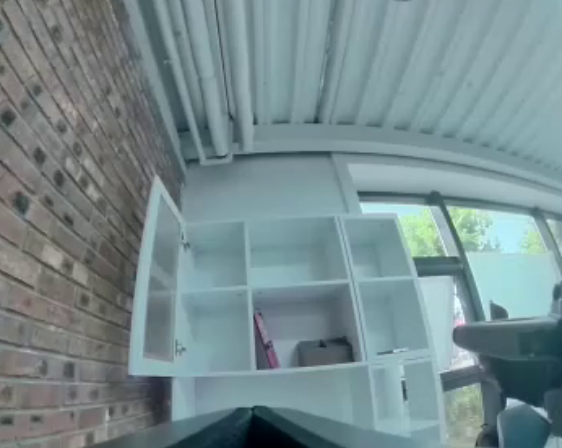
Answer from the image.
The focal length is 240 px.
Estimate the distance from the camera to the door at (x=161, y=281). Answer: 717 millimetres.
What is the direct line distance between the door at (x=161, y=281) and point (x=156, y=292)? Answer: 56 millimetres.
Can you measure point (x=363, y=200) to point (x=267, y=340)? Answer: 1547 millimetres.
Find the distance between point (x=382, y=362) and the camera. Answer: 759 millimetres.
Would point (x=47, y=292) be farther from the viewpoint than point (x=434, y=103)? Answer: No.
Point (x=353, y=103) is how far from the camera? Answer: 1728 millimetres.
Work out how far point (x=156, y=292) is from the camera's viewpoint. Answer: 666 millimetres.
Give me the range from the camera to point (x=267, y=340). Answer: 830 millimetres.
